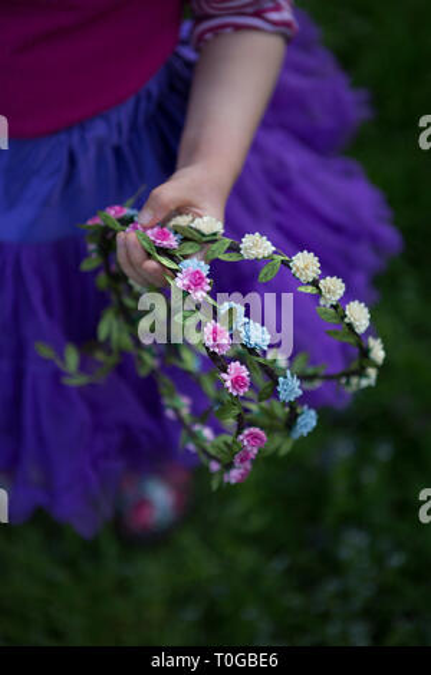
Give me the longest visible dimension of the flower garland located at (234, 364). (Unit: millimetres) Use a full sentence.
Lengthwise, the flower garland located at (234, 364) comes in at around 200 mm.
